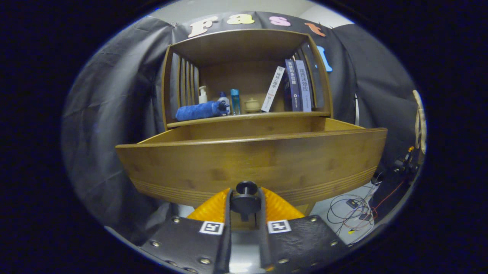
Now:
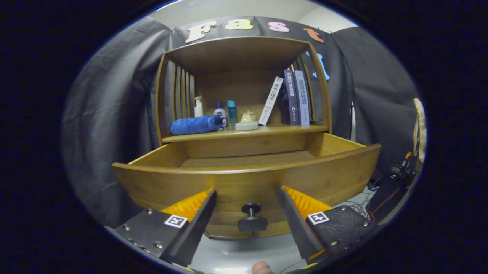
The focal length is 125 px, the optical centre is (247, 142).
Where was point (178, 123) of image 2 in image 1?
[183, 109]
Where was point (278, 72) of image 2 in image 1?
[279, 63]
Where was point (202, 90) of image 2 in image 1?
[206, 80]
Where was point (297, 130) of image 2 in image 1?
[299, 114]
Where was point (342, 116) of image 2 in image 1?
[346, 106]
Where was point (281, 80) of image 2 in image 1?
[283, 69]
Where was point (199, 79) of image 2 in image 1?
[202, 70]
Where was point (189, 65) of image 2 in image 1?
[193, 57]
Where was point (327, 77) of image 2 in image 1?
[329, 69]
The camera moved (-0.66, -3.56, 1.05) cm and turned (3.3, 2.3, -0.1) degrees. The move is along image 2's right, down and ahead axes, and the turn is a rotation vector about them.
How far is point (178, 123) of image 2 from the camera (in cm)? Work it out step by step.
In image 1: (183, 109)
Lens distortion: too large to triangulate
Estimated depth ≈ 37.4 cm
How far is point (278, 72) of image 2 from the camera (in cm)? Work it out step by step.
In image 1: (279, 63)
Lens distortion: too large to triangulate
Estimated depth ≈ 60.3 cm
